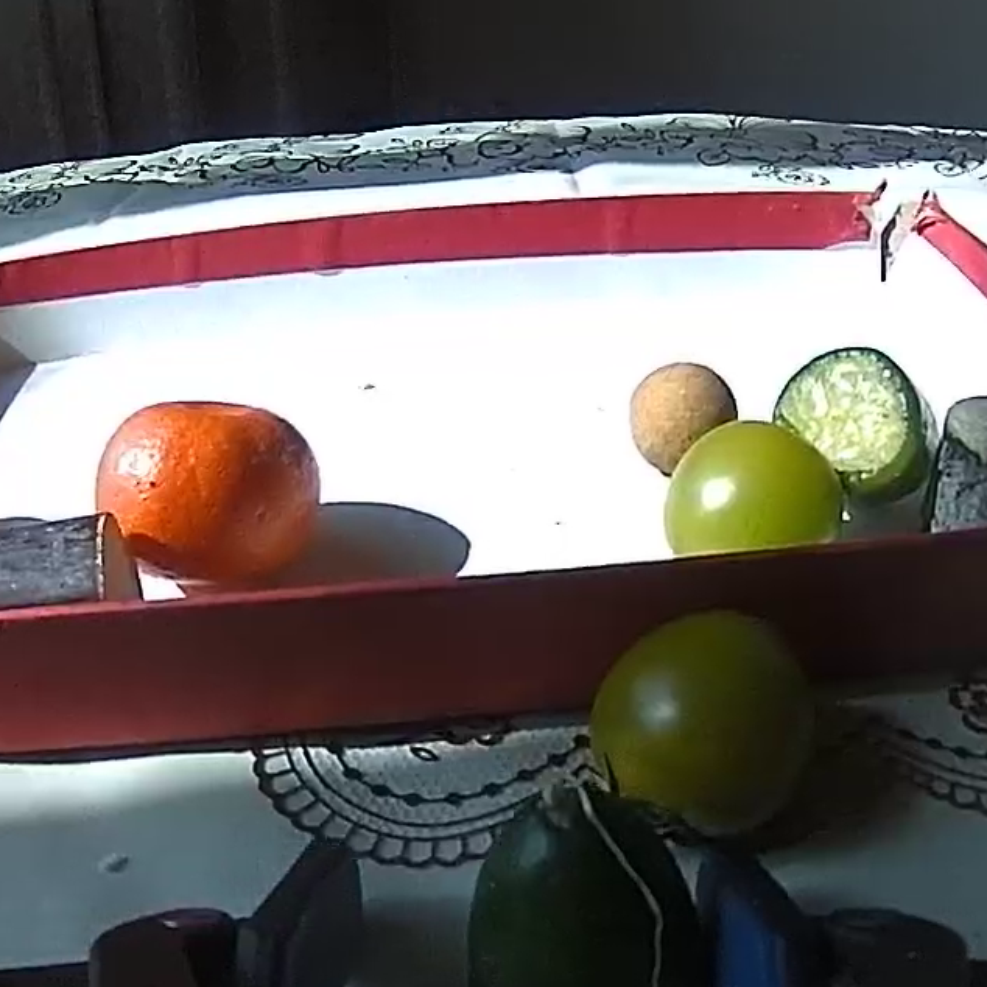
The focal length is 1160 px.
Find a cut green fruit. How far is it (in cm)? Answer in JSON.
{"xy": [853, 413], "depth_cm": 23.5}
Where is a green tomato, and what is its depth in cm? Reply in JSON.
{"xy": [752, 489], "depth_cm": 21.4}
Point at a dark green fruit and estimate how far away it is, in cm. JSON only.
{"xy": [584, 956], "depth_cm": 13.2}
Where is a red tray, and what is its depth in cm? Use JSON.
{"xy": [407, 662], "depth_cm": 19.0}
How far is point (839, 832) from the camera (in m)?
0.18
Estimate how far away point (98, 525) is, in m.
0.19
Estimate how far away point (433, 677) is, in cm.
19.3
